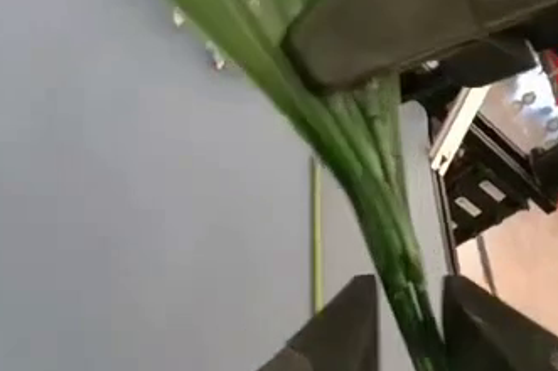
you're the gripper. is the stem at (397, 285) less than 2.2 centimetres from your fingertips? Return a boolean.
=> True
